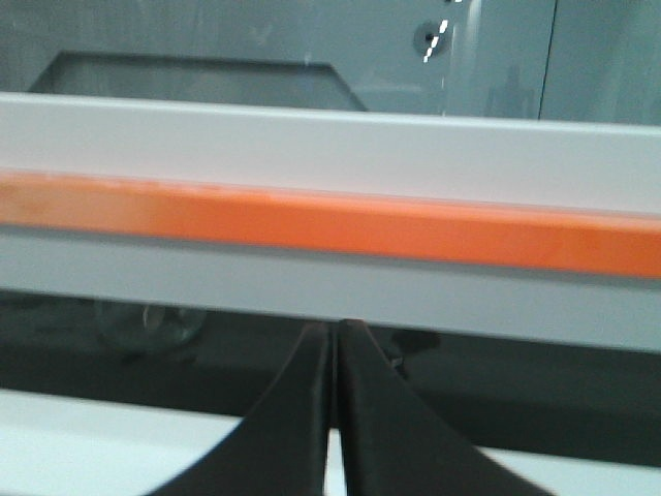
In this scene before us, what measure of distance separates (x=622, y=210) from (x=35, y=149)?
0.926 ft

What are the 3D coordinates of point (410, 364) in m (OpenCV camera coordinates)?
(0.060, 0.101, 0.387)

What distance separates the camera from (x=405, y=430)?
0.244 ft

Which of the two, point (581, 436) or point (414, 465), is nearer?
point (414, 465)

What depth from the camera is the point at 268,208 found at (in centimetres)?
22.9

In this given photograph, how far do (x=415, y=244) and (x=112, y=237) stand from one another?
0.14 m

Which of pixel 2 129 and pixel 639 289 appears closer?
pixel 639 289

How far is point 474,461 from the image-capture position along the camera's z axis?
6.6 centimetres

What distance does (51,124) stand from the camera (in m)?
0.25

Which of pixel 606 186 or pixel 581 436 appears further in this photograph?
pixel 581 436

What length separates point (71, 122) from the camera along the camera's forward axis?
0.25 metres

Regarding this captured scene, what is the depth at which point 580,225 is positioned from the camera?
0.21 metres

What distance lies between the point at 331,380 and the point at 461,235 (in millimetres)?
133

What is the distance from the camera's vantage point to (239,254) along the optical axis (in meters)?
0.24

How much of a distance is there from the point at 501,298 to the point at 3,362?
1.105 feet

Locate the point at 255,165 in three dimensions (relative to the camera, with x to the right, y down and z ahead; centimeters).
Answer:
(-3.6, -3.2, 24.8)

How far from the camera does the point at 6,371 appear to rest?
1.143 ft
